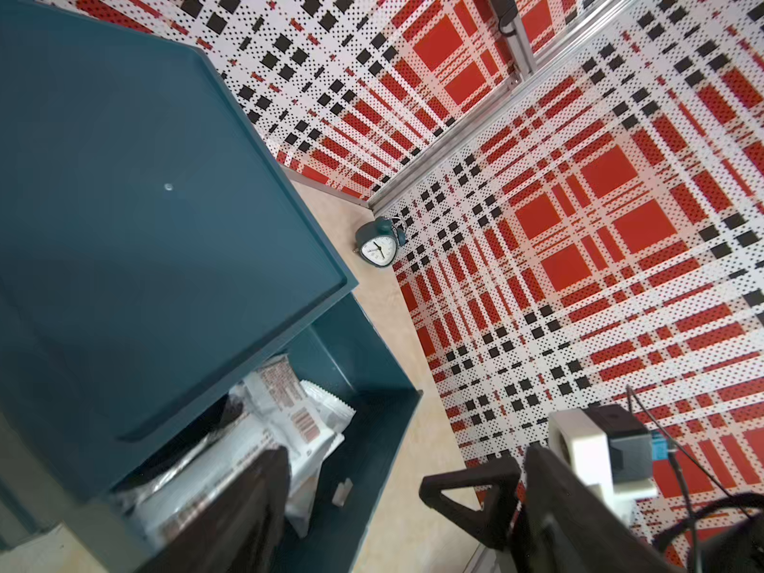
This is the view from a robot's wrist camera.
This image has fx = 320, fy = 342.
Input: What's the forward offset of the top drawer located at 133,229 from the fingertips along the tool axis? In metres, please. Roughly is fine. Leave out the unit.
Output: 0.08
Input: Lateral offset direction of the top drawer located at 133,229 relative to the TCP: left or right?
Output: left
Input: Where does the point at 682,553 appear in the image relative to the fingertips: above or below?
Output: below
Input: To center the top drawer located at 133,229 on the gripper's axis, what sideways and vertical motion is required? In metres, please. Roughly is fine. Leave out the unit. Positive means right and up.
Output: [-0.13, 0.04]
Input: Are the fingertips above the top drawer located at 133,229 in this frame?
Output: no
